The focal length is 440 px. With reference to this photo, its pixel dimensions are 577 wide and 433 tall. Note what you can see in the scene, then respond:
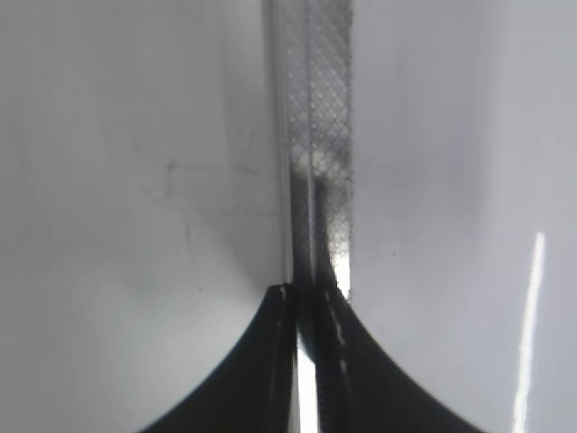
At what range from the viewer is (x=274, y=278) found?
0.410ft

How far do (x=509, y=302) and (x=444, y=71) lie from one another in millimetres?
70

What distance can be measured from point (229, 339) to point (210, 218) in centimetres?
3.8

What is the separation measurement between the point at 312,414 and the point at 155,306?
56mm

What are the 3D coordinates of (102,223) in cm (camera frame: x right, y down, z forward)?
(-4.8, 0.5, 11.4)

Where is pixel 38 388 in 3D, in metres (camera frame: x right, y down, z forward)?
(-0.070, 0.052, 0.125)

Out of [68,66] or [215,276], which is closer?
[68,66]

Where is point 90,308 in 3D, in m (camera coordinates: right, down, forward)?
(-0.053, 0.029, 0.120)

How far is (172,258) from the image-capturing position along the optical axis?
0.12 meters

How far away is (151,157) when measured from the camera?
111 millimetres

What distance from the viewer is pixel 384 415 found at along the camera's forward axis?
6.5 cm

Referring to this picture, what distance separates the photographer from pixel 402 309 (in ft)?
0.41

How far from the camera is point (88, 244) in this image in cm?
11.5

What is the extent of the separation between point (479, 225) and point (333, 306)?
50 mm

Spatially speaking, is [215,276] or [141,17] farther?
[215,276]

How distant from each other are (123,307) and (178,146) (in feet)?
0.15

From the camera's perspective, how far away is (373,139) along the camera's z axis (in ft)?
0.37

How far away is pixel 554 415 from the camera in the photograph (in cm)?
14.5

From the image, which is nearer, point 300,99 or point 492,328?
point 300,99

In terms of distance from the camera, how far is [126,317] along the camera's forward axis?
0.12m

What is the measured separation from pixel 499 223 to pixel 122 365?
0.11 m
